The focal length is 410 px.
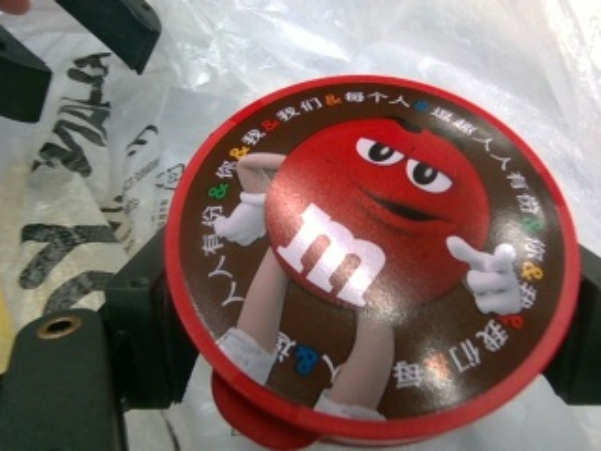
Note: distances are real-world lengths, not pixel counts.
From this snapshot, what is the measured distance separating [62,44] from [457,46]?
19.4cm

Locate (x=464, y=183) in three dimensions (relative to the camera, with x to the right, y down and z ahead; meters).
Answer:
(0.029, -0.008, 0.071)

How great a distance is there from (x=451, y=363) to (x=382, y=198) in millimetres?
28

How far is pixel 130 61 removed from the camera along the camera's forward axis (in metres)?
0.166

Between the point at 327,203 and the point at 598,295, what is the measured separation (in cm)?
4.9

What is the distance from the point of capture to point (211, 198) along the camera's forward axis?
2.82 inches

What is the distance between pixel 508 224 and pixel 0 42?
0.134m

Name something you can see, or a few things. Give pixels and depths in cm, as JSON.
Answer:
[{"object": "red candy jar", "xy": [374, 254], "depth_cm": 6.5}]

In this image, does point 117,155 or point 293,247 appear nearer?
point 293,247

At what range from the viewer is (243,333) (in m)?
0.061

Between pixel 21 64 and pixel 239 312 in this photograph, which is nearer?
pixel 239 312

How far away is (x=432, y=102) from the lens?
0.269 feet

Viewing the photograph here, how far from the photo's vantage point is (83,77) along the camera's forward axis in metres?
0.200

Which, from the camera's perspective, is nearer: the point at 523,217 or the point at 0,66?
the point at 523,217

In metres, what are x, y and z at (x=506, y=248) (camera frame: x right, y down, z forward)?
(0.034, 0.004, 0.065)

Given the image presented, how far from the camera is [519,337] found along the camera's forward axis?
0.195 ft

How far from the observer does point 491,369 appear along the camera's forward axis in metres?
0.058

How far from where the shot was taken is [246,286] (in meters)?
0.063
